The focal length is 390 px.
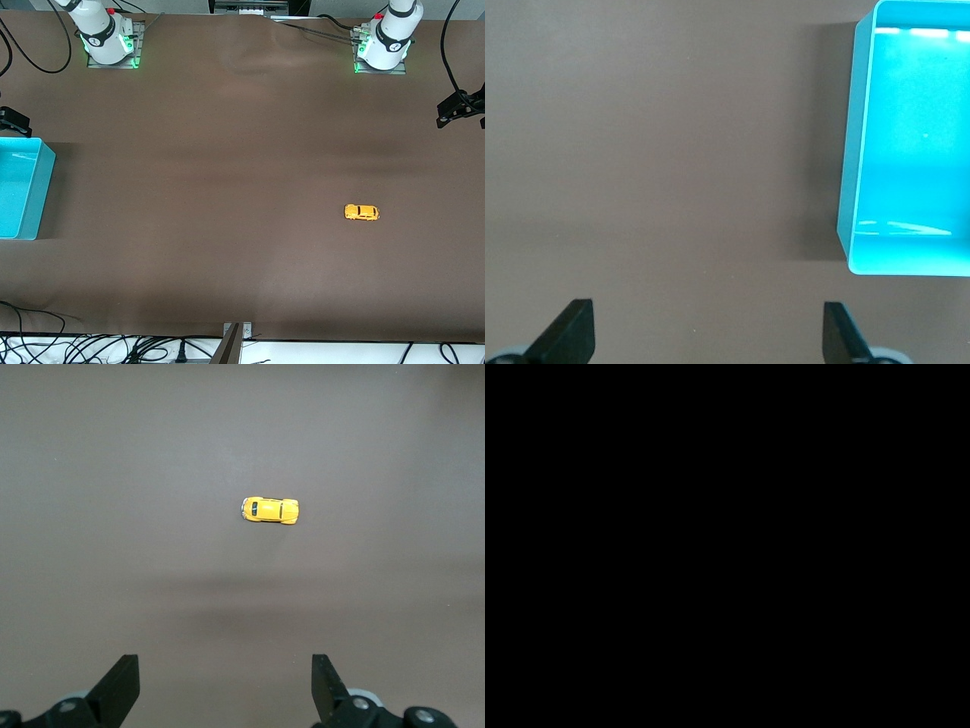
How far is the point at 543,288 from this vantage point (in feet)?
2.016

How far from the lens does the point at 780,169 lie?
1.820 ft

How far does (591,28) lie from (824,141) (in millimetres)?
350

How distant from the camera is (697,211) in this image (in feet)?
1.884

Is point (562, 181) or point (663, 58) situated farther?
point (562, 181)

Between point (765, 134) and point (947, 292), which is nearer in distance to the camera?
point (765, 134)

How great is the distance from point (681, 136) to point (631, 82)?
0.323ft

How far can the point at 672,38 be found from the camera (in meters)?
0.514

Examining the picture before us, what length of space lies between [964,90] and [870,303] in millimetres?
340

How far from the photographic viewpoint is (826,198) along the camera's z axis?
1.848 feet

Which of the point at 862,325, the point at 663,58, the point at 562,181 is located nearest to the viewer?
the point at 663,58

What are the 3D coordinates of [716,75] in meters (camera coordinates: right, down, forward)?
(-0.014, -0.144, 0.524)

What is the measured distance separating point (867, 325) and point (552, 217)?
50.8cm

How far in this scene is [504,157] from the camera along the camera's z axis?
56.3 centimetres

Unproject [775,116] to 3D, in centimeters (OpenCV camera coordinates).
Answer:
(6.6, -9.0, 53.6)

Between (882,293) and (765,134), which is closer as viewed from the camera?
(765,134)

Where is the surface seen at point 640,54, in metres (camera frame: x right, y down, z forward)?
(-0.117, -0.172, 0.521)

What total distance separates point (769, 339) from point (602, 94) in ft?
1.469

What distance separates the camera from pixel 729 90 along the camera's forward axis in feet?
1.736

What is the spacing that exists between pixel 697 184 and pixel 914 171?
0.310 m

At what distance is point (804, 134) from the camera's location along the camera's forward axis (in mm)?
541

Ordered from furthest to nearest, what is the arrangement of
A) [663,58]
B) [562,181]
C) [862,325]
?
[862,325]
[562,181]
[663,58]

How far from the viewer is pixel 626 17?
20.07 inches
